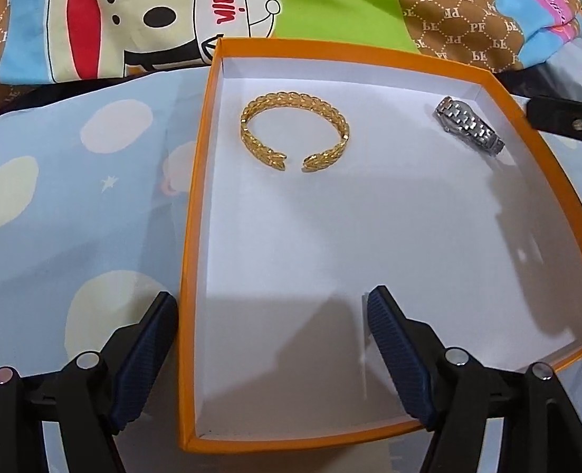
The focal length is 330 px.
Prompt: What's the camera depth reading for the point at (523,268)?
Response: 5.6 in

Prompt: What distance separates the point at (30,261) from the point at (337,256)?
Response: 5.6 in

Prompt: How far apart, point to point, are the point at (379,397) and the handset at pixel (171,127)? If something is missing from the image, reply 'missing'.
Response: missing

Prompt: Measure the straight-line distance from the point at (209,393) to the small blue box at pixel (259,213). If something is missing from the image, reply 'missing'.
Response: missing

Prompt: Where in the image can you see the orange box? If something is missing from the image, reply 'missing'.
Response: (196,192)

